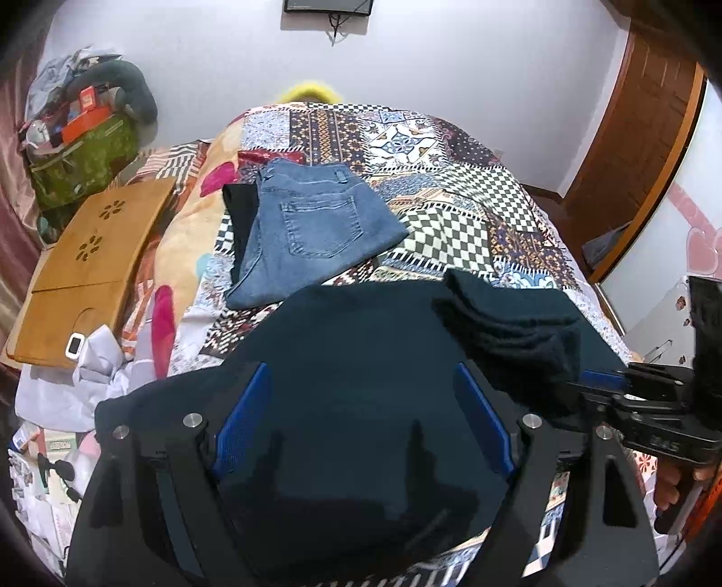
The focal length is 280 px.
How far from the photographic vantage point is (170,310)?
29.2 cm

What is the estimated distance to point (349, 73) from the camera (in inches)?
42.57

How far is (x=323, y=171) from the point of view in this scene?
494 millimetres

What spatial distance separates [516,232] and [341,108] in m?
0.572

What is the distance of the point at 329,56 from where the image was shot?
98.3 centimetres

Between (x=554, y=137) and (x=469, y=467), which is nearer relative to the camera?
(x=469, y=467)

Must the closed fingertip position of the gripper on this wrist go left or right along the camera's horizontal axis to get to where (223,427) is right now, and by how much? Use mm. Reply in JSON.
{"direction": "left", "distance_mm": 41}

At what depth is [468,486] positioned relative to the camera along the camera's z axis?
13.7 centimetres

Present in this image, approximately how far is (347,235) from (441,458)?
30.1 cm

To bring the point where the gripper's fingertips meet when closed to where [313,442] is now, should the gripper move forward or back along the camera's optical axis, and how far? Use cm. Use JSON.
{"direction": "forward", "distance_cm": 3.9}

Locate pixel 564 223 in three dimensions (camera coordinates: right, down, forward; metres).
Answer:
(1.592, -0.535, 1.702)

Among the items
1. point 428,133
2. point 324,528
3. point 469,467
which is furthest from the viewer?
point 428,133

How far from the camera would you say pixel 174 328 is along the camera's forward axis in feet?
0.932

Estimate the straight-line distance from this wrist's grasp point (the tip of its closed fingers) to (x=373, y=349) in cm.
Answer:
9.0

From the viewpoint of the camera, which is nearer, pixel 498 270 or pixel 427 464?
pixel 427 464

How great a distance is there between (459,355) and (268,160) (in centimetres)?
53.4

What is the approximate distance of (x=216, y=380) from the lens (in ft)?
0.670

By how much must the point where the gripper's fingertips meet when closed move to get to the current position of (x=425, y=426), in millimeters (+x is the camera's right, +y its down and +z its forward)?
(45, 59, 43)

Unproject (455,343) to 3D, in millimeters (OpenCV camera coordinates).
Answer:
(81, 44, 224)

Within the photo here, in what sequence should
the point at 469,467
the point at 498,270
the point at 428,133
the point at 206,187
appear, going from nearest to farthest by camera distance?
the point at 469,467 < the point at 498,270 < the point at 206,187 < the point at 428,133

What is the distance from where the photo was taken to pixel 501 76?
3.647 feet

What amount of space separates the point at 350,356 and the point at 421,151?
22.66 inches

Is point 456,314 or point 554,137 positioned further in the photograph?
point 554,137

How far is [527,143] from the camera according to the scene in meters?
1.516

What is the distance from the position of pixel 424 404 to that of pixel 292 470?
104 mm

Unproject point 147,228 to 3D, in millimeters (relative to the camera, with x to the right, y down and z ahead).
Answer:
(-425, -126, 422)

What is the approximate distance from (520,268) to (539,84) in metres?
1.713
